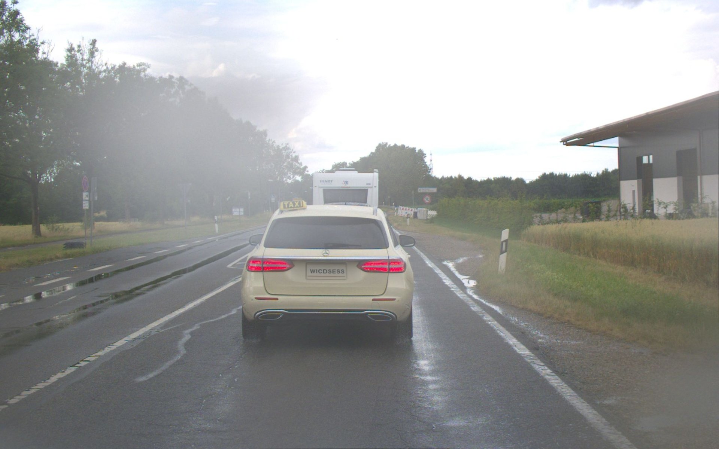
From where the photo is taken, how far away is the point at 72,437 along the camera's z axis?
829 centimetres

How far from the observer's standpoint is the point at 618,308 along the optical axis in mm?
16697

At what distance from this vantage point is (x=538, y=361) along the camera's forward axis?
1208 centimetres

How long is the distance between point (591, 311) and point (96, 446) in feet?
32.2

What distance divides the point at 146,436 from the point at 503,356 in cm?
497

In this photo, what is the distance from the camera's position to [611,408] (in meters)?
9.85

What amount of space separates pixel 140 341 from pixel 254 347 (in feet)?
4.64

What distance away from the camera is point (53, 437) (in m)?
8.27

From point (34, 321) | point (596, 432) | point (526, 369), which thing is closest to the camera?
point (596, 432)

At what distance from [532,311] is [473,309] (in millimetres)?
907

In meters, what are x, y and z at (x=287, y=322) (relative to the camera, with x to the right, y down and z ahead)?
(-0.69, 1.01, 12.73)

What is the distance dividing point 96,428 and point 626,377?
5086mm

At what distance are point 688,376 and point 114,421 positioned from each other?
547 cm

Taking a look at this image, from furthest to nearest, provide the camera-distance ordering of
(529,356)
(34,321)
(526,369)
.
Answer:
(34,321)
(529,356)
(526,369)

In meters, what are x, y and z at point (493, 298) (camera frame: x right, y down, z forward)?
(2.12, 1.21, 20.00)

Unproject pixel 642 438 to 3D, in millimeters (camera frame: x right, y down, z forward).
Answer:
(1891, 1437, 8493)

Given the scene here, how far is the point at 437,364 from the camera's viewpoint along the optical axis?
485 inches

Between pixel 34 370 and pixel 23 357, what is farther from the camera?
pixel 23 357

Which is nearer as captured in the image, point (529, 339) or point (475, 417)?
point (475, 417)

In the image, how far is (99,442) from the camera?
8.22 m

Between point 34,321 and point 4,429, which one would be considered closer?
point 4,429

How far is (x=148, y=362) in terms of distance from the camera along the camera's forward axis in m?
12.2

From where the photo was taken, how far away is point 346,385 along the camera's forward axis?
1055 cm
